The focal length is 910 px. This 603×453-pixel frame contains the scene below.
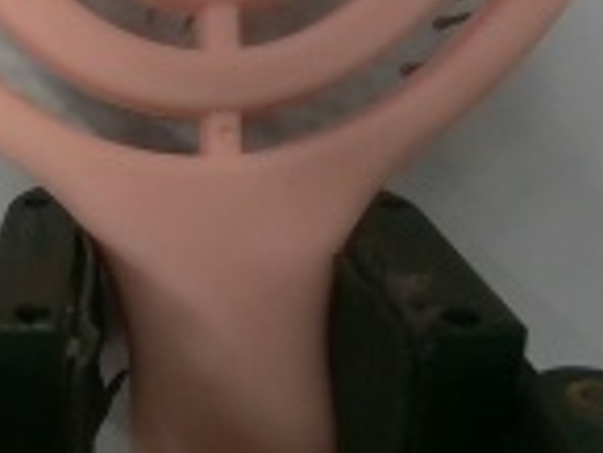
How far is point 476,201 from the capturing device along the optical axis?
0.391ft

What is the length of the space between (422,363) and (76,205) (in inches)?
1.18

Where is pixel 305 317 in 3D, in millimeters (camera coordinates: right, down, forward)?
(0, 8, 81)

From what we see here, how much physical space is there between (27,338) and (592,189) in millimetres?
81

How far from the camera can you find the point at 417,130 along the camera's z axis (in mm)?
77

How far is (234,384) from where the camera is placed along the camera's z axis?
8.0 centimetres

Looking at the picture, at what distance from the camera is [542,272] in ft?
0.399

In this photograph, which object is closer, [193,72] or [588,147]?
[193,72]

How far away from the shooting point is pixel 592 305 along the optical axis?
0.405 feet

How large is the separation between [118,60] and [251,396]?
0.104ft

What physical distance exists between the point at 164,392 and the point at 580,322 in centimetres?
6.3

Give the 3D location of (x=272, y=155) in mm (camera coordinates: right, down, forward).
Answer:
(-3, -6, 75)

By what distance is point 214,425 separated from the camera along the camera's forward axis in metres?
0.080

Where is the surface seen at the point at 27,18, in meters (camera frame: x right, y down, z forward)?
(-0.021, -0.016, 0.065)

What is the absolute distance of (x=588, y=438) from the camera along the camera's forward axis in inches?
2.61

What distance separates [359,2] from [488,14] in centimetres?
1.1

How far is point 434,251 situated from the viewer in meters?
0.080

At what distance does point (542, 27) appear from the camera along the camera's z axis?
0.077 meters

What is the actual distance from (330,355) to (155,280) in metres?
0.018
